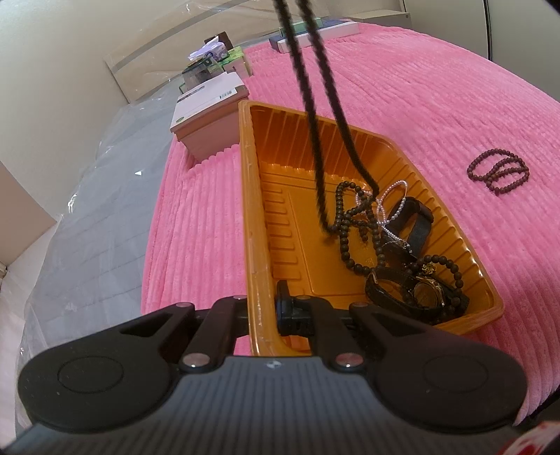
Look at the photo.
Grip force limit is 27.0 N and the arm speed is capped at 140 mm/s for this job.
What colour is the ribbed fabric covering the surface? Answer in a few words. Bright pink
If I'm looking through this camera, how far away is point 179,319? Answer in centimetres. 7.7cm
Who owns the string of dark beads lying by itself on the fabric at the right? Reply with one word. Unknown
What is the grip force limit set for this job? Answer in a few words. 27.0 N
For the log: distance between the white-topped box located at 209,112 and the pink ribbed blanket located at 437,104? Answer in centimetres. 43.5cm
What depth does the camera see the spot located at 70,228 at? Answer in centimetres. 62.3cm
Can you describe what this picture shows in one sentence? A black gripper is at the edge of an orange container holding beaded strings and other dark items, on a pink ribbed cover with a few boxes and another bead string nearby.
